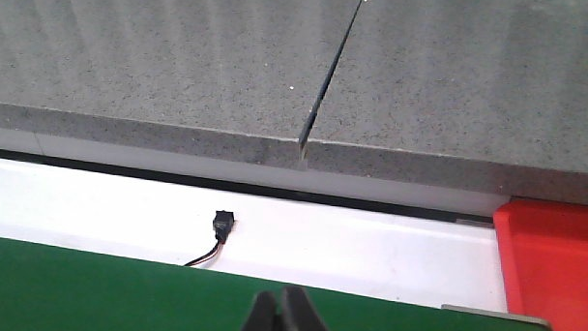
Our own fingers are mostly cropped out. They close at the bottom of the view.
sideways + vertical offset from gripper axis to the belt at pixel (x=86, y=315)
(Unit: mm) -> left 153, then down 148
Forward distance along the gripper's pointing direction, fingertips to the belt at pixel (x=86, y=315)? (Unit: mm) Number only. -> 221
